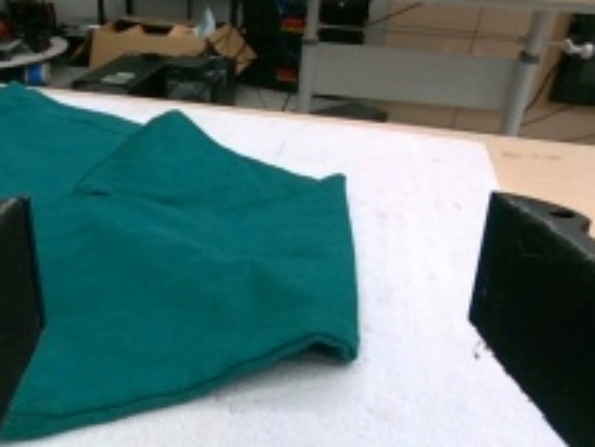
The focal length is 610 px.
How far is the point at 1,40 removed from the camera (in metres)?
2.442

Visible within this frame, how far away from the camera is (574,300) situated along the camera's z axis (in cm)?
9.2

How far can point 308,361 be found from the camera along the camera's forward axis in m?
0.204

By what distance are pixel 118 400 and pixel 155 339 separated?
30 millimetres

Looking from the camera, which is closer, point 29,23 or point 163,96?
point 163,96

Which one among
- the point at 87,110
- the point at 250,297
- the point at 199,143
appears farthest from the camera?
the point at 87,110

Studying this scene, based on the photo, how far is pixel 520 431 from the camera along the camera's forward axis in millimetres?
187

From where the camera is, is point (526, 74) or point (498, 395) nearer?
point (498, 395)

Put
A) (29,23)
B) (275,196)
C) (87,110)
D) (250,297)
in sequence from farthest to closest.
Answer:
(29,23)
(87,110)
(275,196)
(250,297)

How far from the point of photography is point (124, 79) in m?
1.573

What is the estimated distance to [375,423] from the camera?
0.183 m

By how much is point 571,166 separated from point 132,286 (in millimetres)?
336

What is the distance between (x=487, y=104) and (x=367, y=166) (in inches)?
62.51

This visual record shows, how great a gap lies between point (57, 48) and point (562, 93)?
2.090m

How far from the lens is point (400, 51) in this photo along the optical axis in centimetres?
176.9

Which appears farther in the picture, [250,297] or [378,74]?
[378,74]

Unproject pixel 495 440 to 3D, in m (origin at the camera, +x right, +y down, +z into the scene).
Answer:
(0.057, 0.064, 0.183)

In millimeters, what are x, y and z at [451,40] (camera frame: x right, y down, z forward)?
(550, -667, 2381)

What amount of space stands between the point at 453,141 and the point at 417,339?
0.780 feet

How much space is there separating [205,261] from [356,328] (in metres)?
0.065

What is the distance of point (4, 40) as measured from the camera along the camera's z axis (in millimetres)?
2447

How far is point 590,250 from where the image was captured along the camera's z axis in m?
0.091

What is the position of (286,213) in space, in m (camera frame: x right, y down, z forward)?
(-0.006, -0.004, 0.291)
